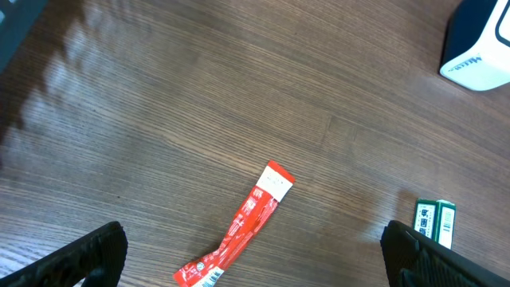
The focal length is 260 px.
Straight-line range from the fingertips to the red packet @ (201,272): 17.3cm.
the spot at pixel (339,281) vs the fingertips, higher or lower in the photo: Lower.
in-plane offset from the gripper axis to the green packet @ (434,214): Right: 20.6cm, down: 12.9cm.
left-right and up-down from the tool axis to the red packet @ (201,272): Left: 5.0cm, down: 13.9cm.
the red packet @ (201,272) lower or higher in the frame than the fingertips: Lower.
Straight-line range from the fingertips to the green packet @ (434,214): 29.1cm.
